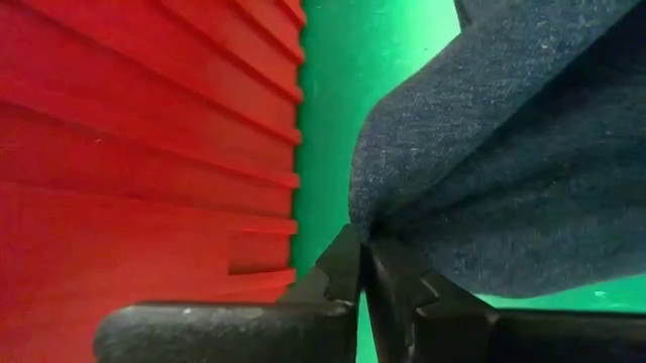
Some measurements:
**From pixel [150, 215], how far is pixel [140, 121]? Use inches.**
1.5 in

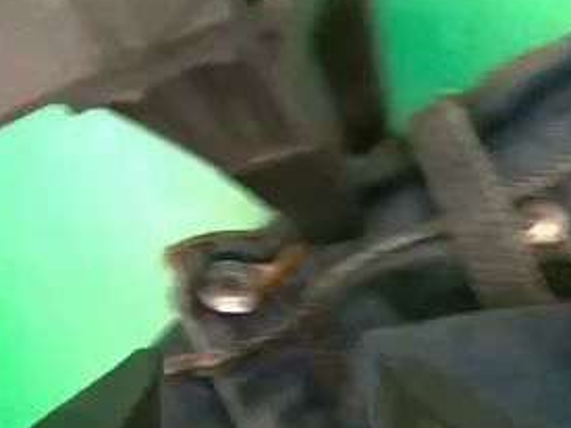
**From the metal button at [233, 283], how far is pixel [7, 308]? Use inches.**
4.5 in

